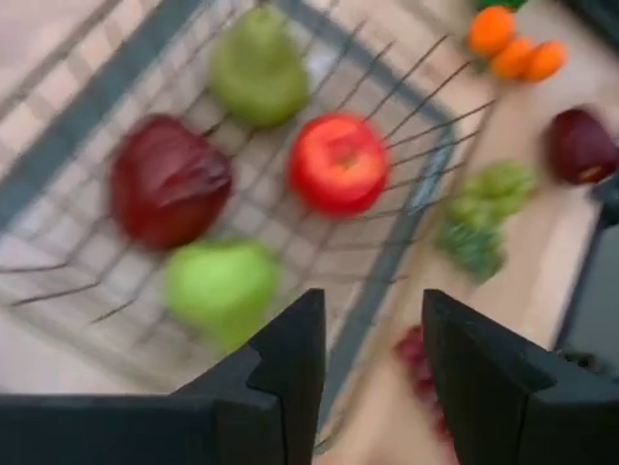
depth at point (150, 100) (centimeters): 33.7
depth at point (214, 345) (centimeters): 31.7
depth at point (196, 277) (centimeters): 25.9
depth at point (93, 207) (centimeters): 31.1
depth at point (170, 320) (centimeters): 31.1
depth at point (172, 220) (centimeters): 26.8
